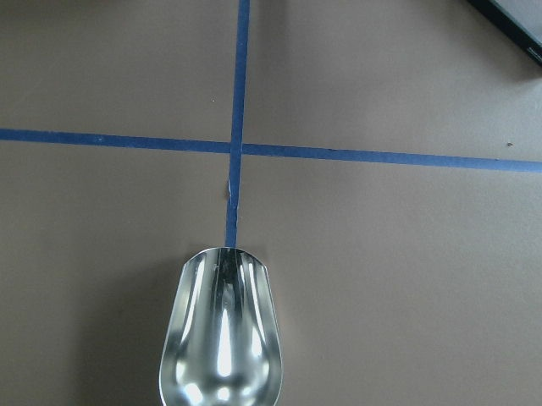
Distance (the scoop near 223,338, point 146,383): 0.085 m
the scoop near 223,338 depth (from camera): 0.322 m
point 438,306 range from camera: 0.361 m
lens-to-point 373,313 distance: 0.356 m
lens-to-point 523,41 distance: 0.365 m
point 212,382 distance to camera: 0.319 m
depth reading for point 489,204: 0.366 m
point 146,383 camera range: 0.341 m
